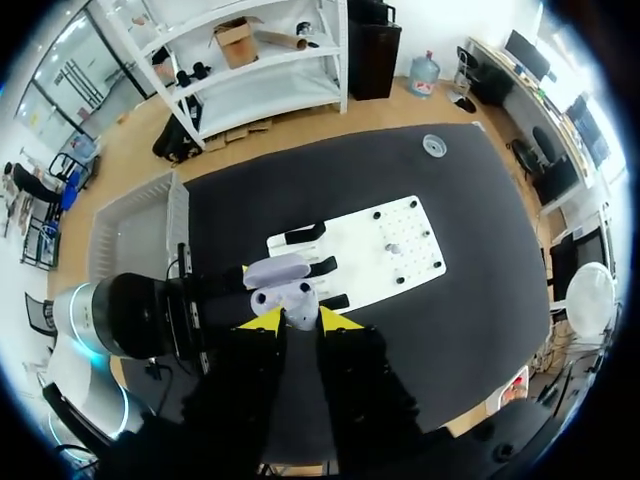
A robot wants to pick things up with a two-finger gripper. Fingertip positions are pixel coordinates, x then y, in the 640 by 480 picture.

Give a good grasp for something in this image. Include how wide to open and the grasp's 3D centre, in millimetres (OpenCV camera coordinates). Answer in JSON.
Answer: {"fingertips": [[377, 256], [406, 247]], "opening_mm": 56, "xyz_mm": [141, 31, 335]}

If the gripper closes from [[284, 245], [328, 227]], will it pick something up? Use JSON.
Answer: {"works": true}

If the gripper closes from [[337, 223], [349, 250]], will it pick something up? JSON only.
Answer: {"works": false, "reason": "misses"}

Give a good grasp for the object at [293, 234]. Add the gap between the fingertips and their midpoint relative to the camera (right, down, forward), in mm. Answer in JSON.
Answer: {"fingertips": [[302, 226], [310, 248]], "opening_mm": 42, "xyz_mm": [-2, 6, 358]}

